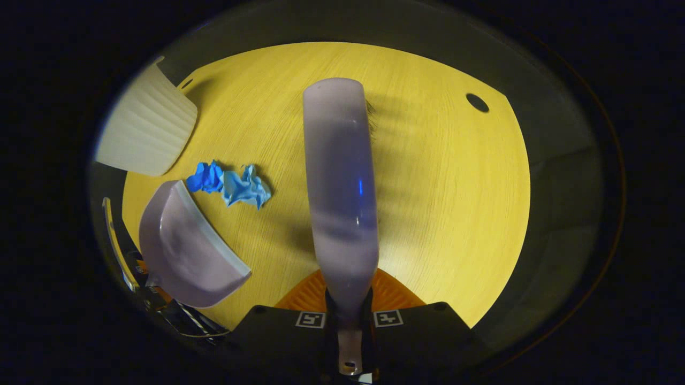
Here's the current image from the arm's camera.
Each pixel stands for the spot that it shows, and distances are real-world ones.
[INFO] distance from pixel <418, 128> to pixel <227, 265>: 12.7 inches
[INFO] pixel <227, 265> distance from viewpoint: 7.0 inches
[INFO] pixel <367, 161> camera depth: 3.1 inches
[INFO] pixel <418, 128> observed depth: 7.0 inches
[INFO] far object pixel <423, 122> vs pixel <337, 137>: pixel <423, 122>
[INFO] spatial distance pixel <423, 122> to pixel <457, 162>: 2.8 inches
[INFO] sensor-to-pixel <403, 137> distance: 7.0 inches
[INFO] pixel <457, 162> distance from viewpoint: 6.8 inches
